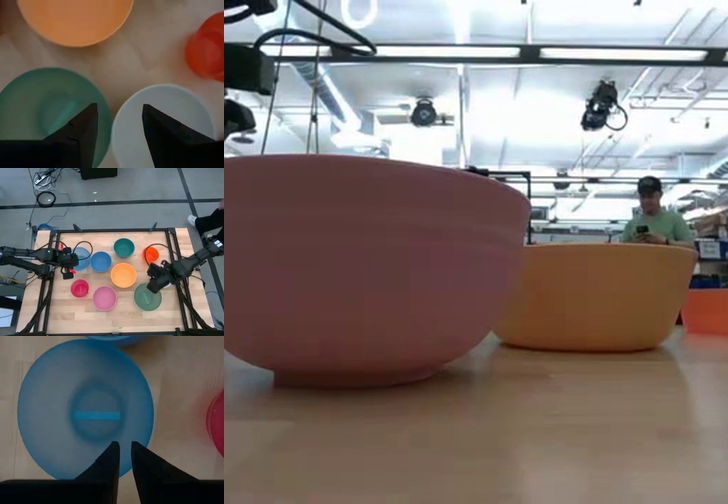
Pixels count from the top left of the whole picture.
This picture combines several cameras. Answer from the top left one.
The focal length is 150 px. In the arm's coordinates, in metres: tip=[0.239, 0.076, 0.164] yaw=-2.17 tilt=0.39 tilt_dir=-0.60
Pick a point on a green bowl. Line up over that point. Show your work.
Green bowl: pixel (43, 109)
Going straight down, the gripper lands at: (110, 97)
Offset right in the picture ≈ -0.115 m
Offset up in the picture ≈ -0.019 m
Picture right, in the arm's axes = (cos(yaw), sin(yaw)) = (cos(-2.17), sin(-2.17)) = (-0.564, -0.826)
Picture up, in the arm's axes = (-sin(yaw), cos(yaw)) = (0.826, -0.564)
Move = offset right × picture right + offset up × picture up = -0.115 × (-0.564, -0.826) + (-0.019) × (0.826, -0.564) = (0.049, 0.106) m
Goal = tip + move = (0.239, 0.076) + (0.049, 0.106) = (0.288, 0.182) m
Distance to move = √(0.049² + 0.106²) = 0.117 m
Lined up before moving (within 0.02 m)? 0.117 ≥ 0.02, so no
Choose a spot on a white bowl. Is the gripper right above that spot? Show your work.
White bowl: pixel (179, 106)
Going straight down, the gripper lands at: (110, 97)
Offset right in the picture ≈ 0.119 m
Offset up in the picture ≈ -0.014 m
Picture right, in the arm's axes = (cos(yaw), sin(yaw)) = (cos(-2.17), sin(-2.17)) = (-0.564, -0.826)
Picture up, in the arm's axes = (-sin(yaw), cos(yaw)) = (0.826, -0.564)
Move = offset right × picture right + offset up × picture up = 0.119 × (-0.564, -0.826) + (-0.014) × (0.826, -0.564) = (-0.079, -0.090) m
Goal = tip + move = (0.239, 0.076) + (-0.079, -0.090) = (0.160, -0.014) m
Distance to move = √((-0.079)² + (-0.090)²) = 0.120 m
Lined up (within 0.02 m)? 0.120 ≥ 0.02, so no
